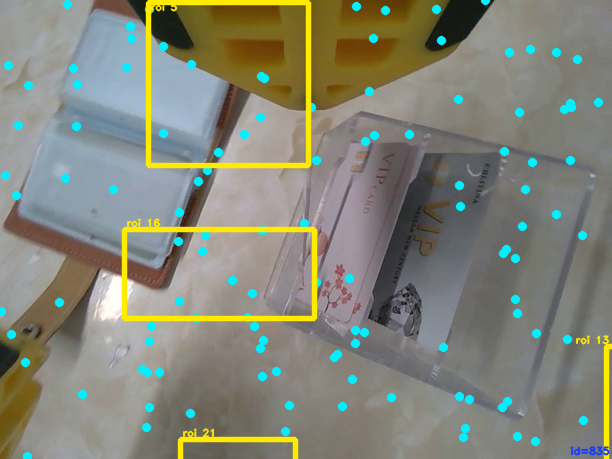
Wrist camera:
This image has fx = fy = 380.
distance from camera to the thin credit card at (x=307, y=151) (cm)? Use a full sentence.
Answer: The thin credit card at (x=307, y=151) is at a depth of 22 centimetres.
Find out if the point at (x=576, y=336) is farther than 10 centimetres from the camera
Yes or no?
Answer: yes
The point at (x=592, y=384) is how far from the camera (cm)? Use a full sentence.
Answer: The depth of the point at (x=592, y=384) is 20 centimetres.
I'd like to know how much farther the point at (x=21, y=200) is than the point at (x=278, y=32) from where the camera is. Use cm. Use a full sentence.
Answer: Along the optical axis, the point at (x=21, y=200) is offset behind the point at (x=278, y=32) by 16 centimetres.
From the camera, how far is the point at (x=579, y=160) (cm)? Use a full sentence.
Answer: The distance between the lens and the point at (x=579, y=160) is 21 centimetres.
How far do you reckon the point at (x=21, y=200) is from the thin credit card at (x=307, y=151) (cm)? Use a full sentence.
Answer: Taking depth into account, the point at (x=21, y=200) and the thin credit card at (x=307, y=151) are 17 centimetres apart.
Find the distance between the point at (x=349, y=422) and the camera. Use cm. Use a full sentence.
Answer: The range from the camera to the point at (x=349, y=422) is 20 centimetres.
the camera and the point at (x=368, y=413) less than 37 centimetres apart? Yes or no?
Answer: yes
